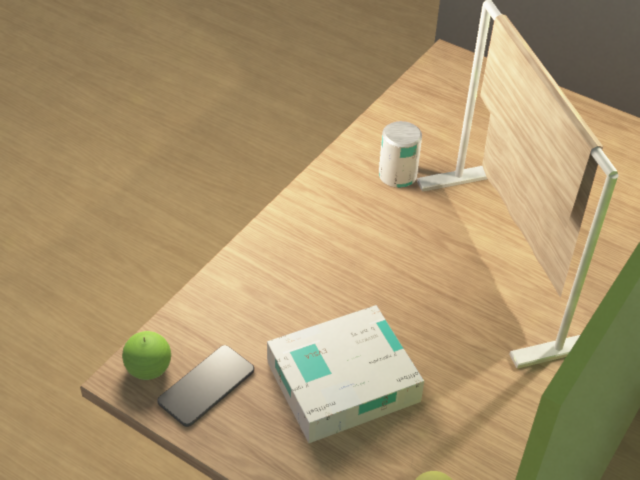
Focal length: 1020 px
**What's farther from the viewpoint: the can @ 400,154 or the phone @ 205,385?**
The can lies farther out.

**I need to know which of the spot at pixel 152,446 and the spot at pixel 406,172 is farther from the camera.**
The farther one is the spot at pixel 152,446.

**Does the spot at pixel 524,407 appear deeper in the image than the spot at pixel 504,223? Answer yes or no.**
no

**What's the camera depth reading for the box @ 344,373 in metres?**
1.58 metres, roughly.

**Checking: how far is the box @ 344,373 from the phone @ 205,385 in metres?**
That's roughly 0.22 metres.

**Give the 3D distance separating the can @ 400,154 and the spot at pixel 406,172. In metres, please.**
Somewhere around 0.05 metres.

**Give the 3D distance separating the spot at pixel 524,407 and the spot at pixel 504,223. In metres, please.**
I'd say 0.41 metres.

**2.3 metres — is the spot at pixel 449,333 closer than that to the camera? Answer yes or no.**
yes

